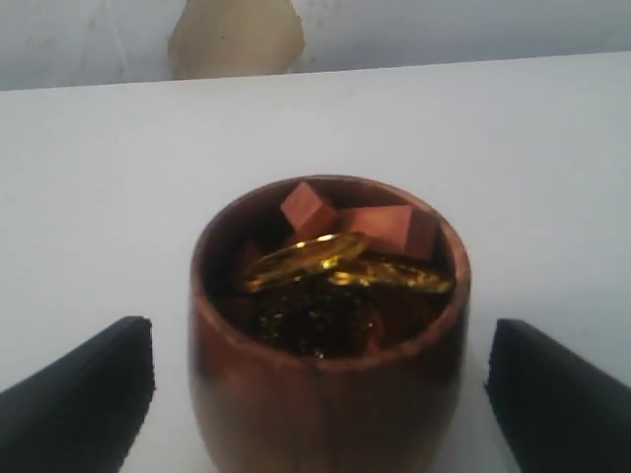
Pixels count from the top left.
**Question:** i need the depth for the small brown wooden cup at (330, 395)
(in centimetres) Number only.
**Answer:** 9.4

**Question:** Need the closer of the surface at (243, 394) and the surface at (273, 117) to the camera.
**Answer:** surface at (243, 394)

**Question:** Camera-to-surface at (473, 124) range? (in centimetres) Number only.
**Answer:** 35.8

